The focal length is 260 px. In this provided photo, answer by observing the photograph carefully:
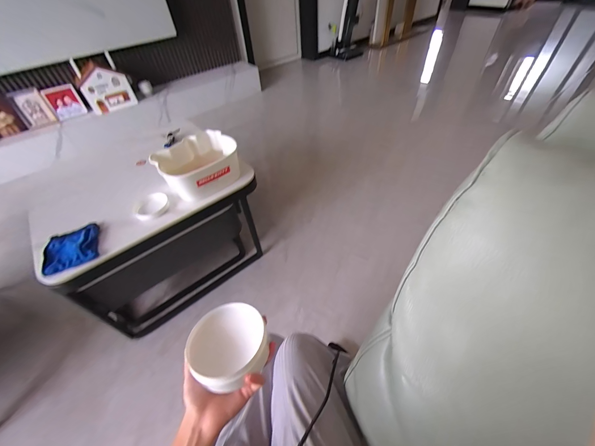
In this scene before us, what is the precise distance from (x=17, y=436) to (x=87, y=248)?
25.14 inches

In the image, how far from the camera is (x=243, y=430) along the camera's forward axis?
44.0cm

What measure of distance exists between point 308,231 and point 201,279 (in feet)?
1.766

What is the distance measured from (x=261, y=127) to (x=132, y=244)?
1.572m

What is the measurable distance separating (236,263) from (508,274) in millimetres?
1043

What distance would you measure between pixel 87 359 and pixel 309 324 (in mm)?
811

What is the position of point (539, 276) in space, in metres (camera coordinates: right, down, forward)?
(0.222, 0.049, 0.236)

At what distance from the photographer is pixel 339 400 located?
0.444 meters

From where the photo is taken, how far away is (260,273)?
1.132 m

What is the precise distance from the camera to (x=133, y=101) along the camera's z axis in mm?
2139

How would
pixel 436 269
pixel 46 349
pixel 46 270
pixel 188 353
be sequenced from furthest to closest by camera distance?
pixel 46 349, pixel 46 270, pixel 188 353, pixel 436 269

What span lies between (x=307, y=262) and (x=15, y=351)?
4.217 ft

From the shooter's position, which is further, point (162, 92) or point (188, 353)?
point (162, 92)

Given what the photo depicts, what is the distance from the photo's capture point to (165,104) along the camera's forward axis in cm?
225.0

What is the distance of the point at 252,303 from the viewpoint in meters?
1.029

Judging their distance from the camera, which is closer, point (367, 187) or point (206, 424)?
point (206, 424)

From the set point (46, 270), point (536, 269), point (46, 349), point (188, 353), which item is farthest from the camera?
point (46, 349)

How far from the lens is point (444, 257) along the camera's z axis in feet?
0.962

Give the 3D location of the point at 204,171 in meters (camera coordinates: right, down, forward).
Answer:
(-0.295, -0.162, 0.816)

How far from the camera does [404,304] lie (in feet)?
1.138

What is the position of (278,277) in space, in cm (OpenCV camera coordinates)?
(-8.0, 23.4, 110.5)

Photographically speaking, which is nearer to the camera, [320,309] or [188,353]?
[188,353]

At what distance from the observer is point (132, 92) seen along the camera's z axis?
2.107m
